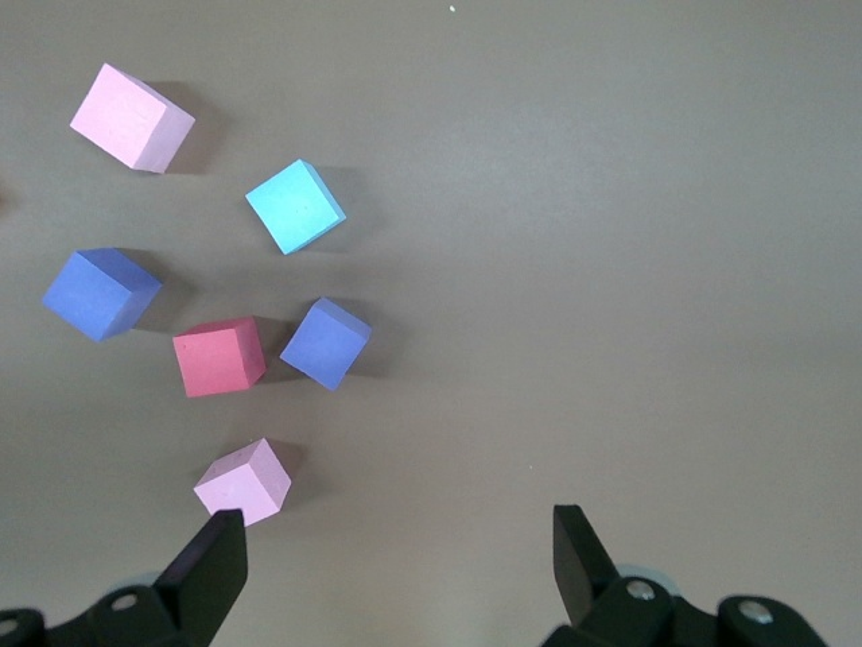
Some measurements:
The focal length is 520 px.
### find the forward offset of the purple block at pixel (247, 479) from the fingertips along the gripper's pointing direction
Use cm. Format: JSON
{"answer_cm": 33.1}

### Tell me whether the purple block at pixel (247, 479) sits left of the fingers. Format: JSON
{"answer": true}

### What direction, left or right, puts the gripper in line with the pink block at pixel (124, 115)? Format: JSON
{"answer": "left"}

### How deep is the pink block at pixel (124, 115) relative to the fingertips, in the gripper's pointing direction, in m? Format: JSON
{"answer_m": 0.299}

